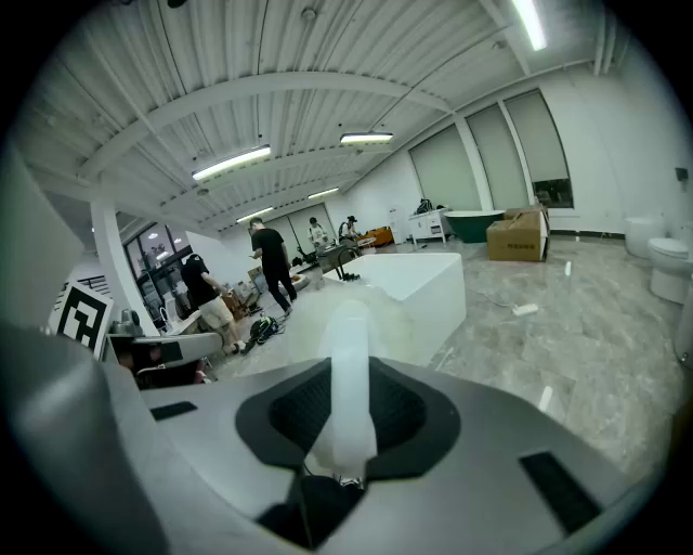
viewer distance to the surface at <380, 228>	227.2 in
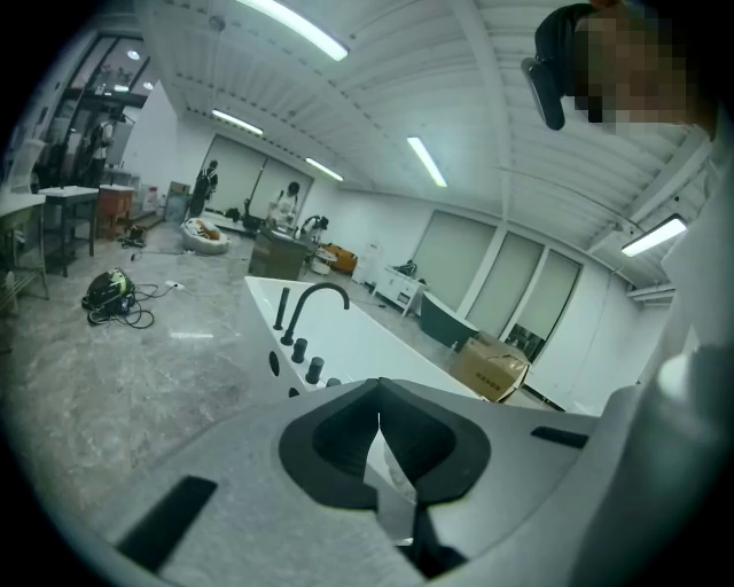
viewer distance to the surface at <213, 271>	72.9 in
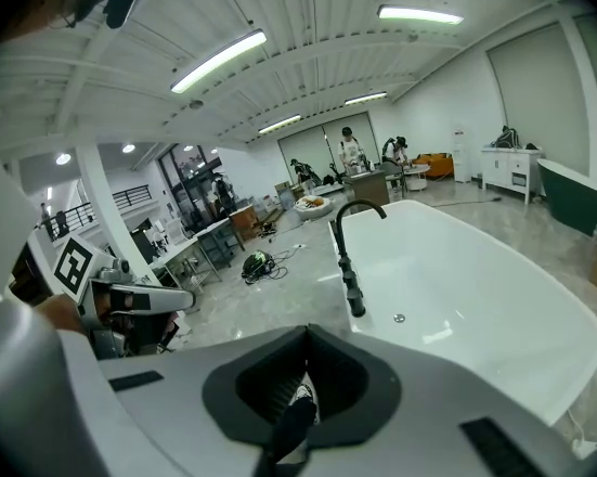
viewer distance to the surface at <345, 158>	110.8 in
